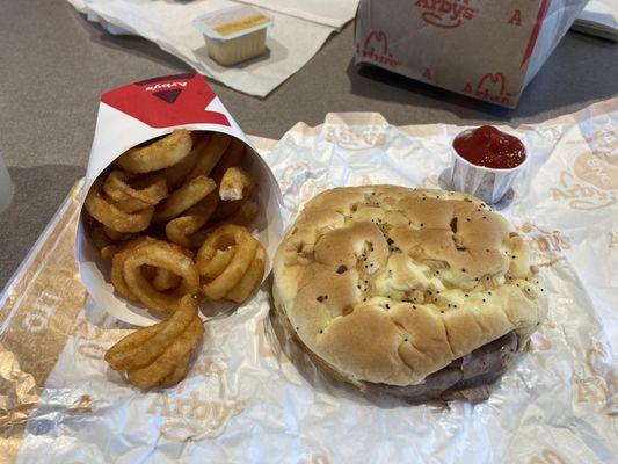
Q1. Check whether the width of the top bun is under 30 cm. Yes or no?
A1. Yes.

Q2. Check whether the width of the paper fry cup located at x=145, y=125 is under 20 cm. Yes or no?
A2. Yes.

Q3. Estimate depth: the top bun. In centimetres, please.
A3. 34.0 cm from the camera.

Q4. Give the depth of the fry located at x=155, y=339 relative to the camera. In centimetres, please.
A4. Approximately 34.3 cm.

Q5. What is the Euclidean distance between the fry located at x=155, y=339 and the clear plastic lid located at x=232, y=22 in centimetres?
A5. I'd say 28.3 cm.

